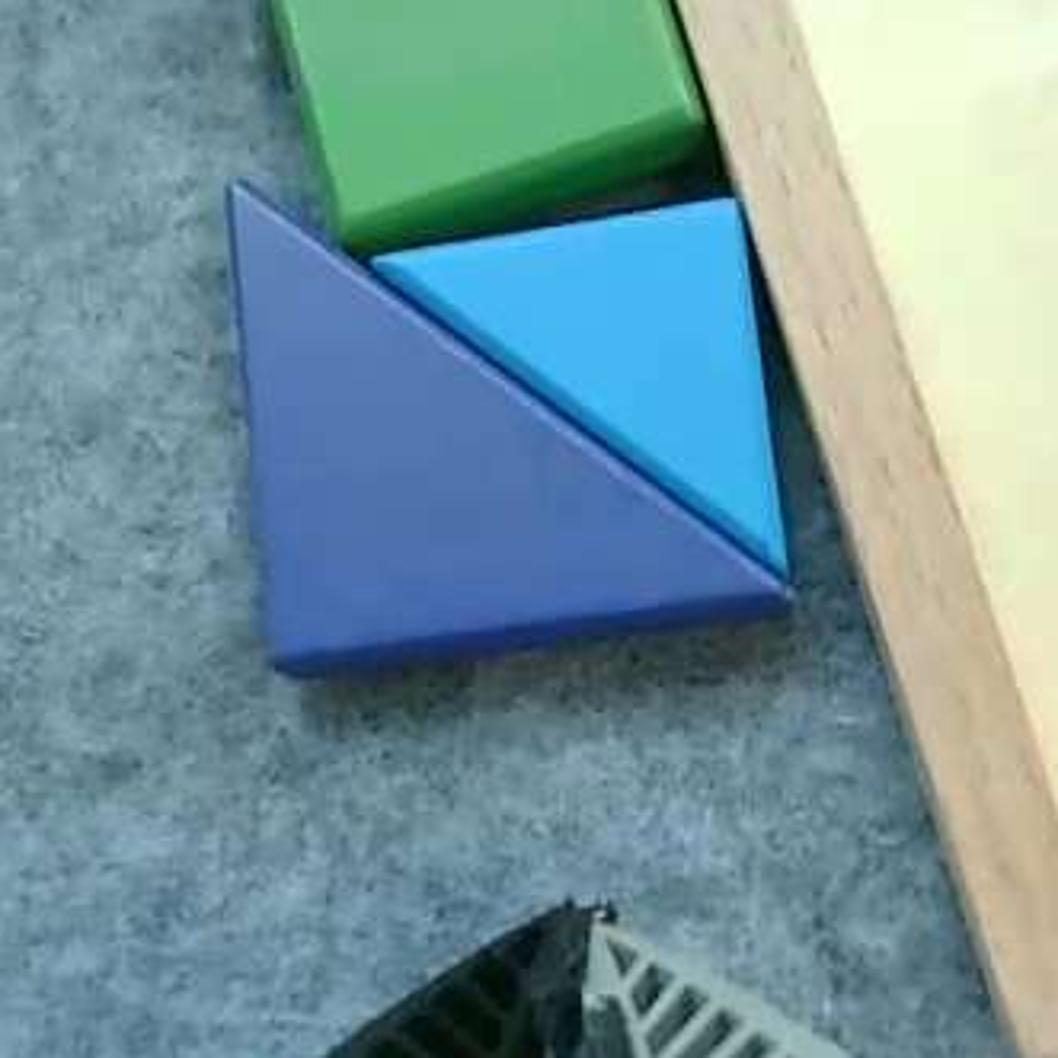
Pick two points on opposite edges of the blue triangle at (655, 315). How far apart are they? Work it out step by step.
True size ≈ 2.3 cm
Edge pixels: (580, 416), (737, 207)
Size in pixels = sqrt((737 - 580)^2 + (416 - 207)^2) = 261 px
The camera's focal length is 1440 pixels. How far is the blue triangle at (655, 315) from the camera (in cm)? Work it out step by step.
Distance = focal length * true size / size in pixels = 1440 * 2.3 / 261 = 12.7 cm
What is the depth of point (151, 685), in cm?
14.0
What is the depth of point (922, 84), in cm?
13.1
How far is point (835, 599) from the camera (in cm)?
13.2
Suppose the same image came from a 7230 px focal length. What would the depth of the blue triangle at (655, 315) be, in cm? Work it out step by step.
Distance = focal length * true size / size in pixels = 7230 * 2.3 / 261 = 63.7 cm
